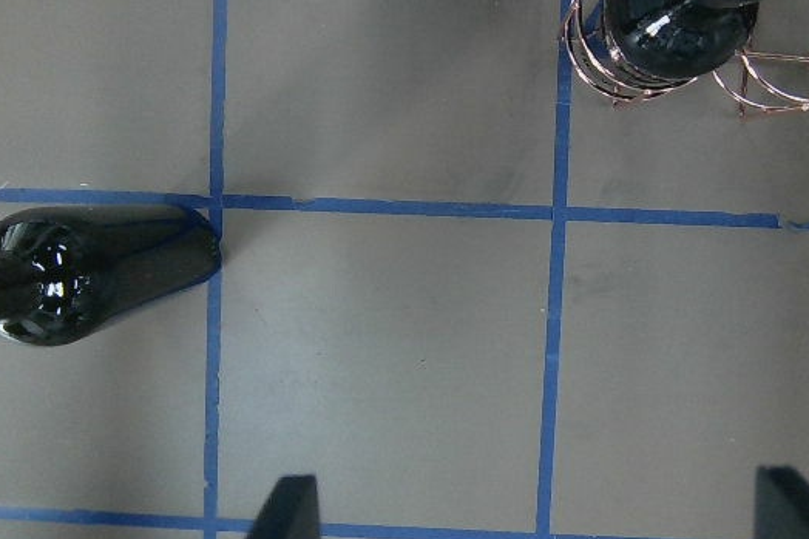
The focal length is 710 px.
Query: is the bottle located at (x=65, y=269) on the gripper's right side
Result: no
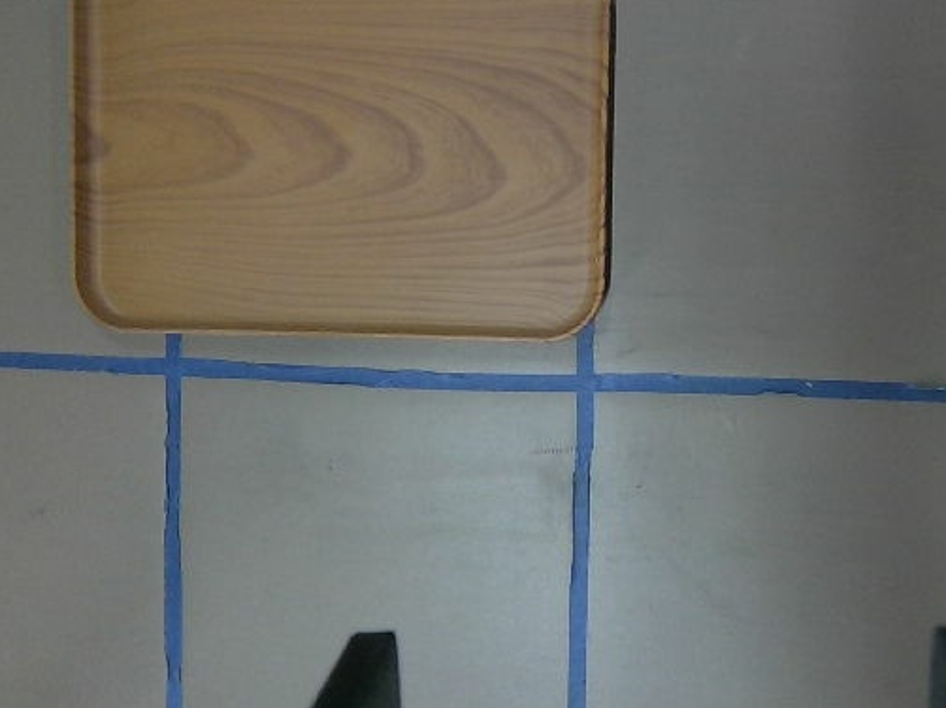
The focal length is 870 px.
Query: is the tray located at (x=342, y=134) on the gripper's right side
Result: no
